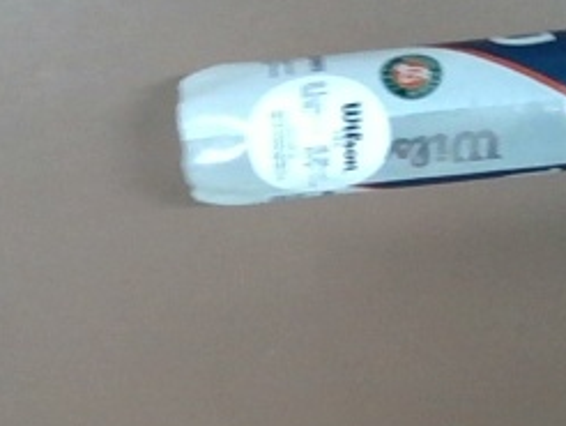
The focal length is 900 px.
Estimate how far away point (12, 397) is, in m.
0.569
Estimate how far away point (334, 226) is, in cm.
52.9
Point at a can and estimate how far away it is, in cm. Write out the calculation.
Pixel: (399, 116)
Endpoints: (368, 52), (383, 187)
Size in the image = √((383 − 368)² + (187 − 52)²) = 136 px
True size ≈ 6.8 cm
Depth = focal length × true size / size in the image = 900 × 6.8 / 136 = 45.0 cm
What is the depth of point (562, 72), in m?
0.432
